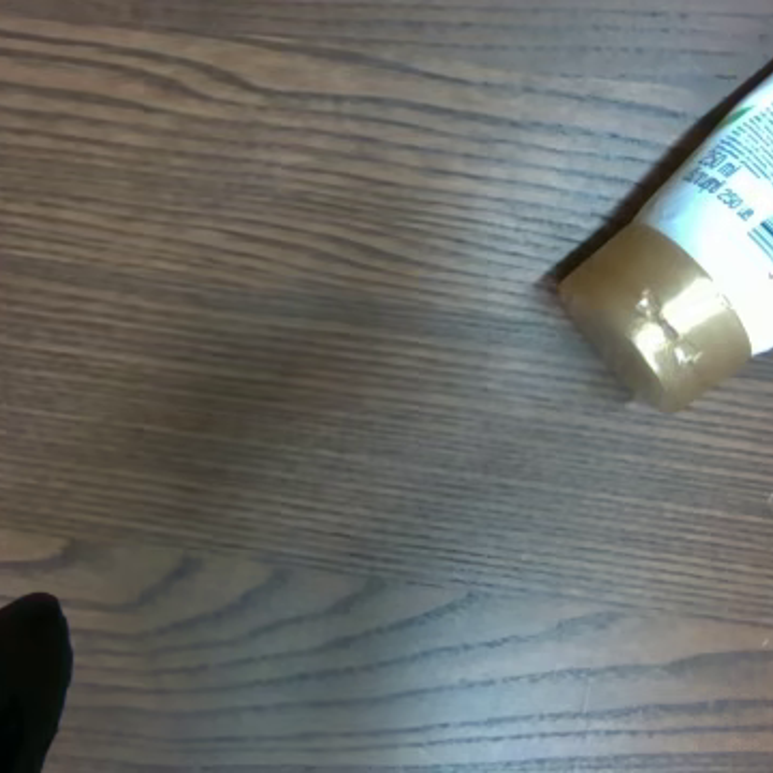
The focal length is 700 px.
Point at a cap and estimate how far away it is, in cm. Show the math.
Pixel: (655, 314)
Opposite edges: (601, 250), (713, 386)
Size in pixels = √((713 − 601)² + (386 − 250)²) = 176 px
True size ≈ 4.5 cm
Depth = focal length × true size ÷ size in pixels = 700 × 4.5 ÷ 176 = 17.9 cm
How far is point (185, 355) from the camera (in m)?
0.22
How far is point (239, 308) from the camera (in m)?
0.22
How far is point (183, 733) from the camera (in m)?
0.24
